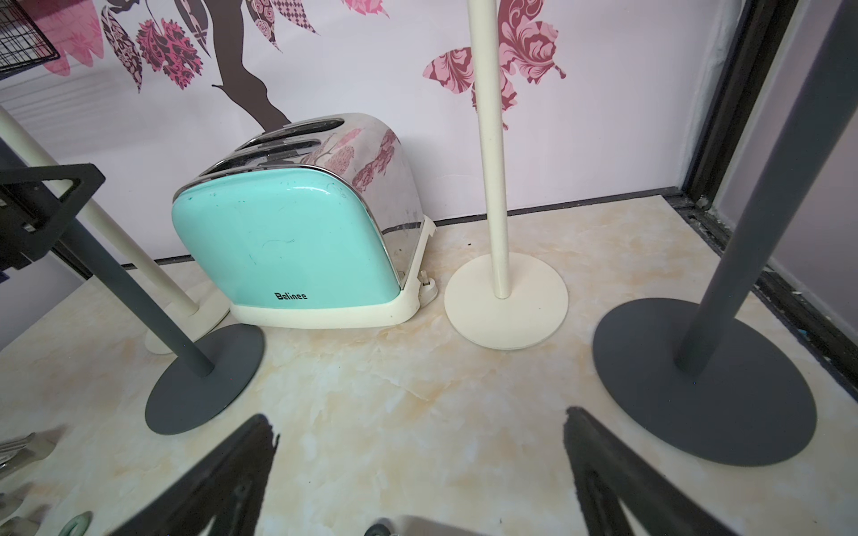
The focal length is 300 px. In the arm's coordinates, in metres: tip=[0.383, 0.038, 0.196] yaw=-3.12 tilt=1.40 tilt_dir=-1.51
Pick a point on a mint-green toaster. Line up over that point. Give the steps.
Mint-green toaster: at (302, 224)
Going straight down, the gripper lands: below the picture
Gap right in the picture ≈ -0.120 m
Gap up in the picture ≈ 0.199 m
Picture right, in the arm's axes = (cos(yaw), sin(yaw)) = (cos(-3.12), sin(-3.12)) = (-1.000, -0.022)
Picture up, in the arm's axes = (-sin(yaw), cos(yaw)) = (0.022, -1.000)
Move = gap right * picture right + gap up * picture up = -0.120 * (-1.000, -0.022) + 0.199 * (0.022, -1.000) = (0.124, -0.196) m
Target = tip + move = (0.383, 0.038) + (0.124, -0.196) = (0.507, -0.158) m
Distance to move = sqrt(0.124^2 + (-0.196)^2) = 0.232 m
Already lined up (within 0.02 m)? 0.232 >= 0.02, so no
